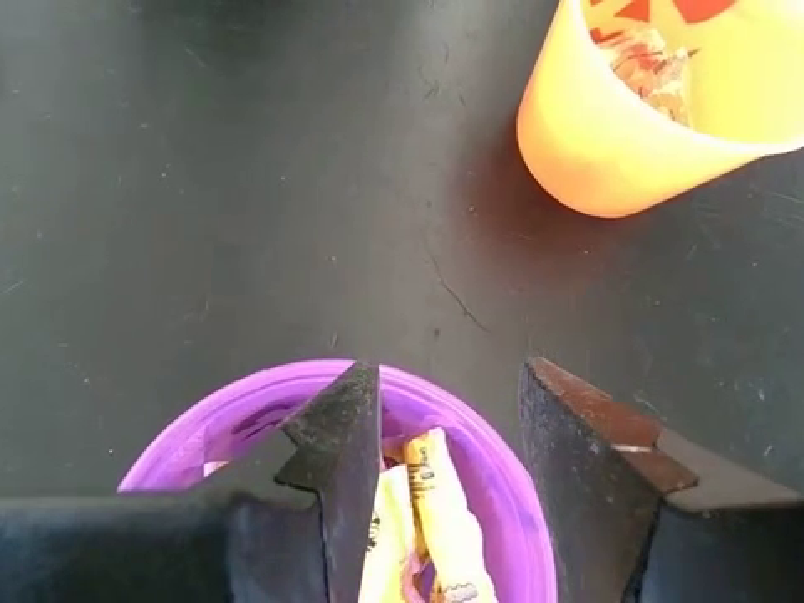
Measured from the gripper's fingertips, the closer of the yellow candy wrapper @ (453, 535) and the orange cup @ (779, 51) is the yellow candy wrapper.
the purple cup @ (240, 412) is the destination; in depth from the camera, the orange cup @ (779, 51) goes closer
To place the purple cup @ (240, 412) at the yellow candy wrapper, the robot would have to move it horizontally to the right in the image.
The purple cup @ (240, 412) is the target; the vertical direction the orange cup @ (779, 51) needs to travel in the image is down.
